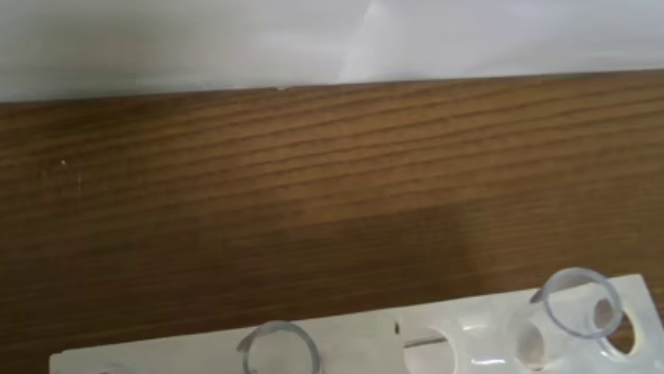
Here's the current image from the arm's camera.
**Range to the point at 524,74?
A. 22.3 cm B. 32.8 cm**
B

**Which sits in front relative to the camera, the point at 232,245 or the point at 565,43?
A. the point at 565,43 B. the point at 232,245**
B

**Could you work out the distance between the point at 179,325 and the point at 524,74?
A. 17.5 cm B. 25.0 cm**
B

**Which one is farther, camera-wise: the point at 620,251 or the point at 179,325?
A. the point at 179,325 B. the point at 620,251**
B

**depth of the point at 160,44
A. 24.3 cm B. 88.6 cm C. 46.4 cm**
A

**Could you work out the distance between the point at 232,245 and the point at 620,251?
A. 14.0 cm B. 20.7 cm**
B

